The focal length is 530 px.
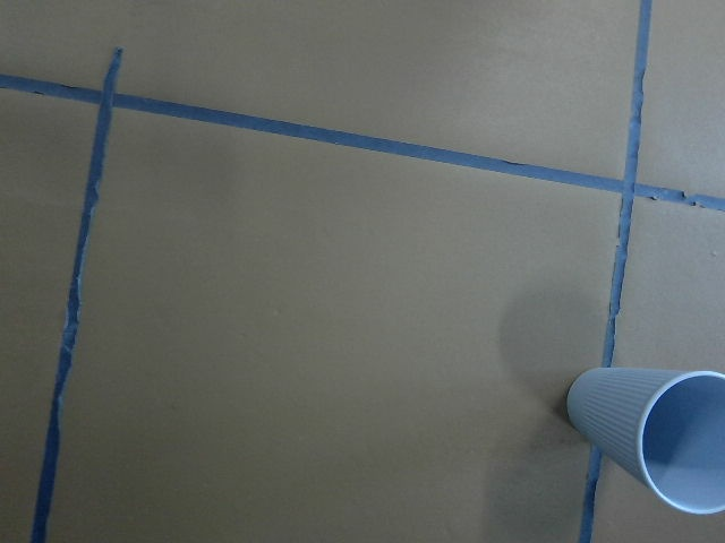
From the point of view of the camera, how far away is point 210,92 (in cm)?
38.5

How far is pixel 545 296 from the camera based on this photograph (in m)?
0.41

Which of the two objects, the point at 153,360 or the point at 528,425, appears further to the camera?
the point at 528,425

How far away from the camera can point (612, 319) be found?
41.5 cm

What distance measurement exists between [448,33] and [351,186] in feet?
0.47

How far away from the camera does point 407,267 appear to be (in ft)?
1.31

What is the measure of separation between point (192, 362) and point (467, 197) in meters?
0.24

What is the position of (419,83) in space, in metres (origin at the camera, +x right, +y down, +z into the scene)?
(0.043, -0.147, 0.403)

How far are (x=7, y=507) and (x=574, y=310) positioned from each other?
436 millimetres

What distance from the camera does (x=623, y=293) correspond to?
0.42 meters

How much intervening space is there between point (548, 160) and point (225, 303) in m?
0.27

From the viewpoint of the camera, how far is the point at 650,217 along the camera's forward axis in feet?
1.38

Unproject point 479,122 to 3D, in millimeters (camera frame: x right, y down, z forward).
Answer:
(90, -118, 408)

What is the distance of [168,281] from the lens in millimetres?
378

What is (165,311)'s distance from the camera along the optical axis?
37.8cm

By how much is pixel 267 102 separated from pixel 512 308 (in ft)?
0.79

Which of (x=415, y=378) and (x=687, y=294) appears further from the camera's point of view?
(x=687, y=294)

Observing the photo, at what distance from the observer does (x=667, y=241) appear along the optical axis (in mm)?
423

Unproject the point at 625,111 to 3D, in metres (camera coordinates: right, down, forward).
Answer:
(0.211, -0.131, 0.422)

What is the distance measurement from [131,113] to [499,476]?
0.38m

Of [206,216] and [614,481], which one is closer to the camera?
[206,216]
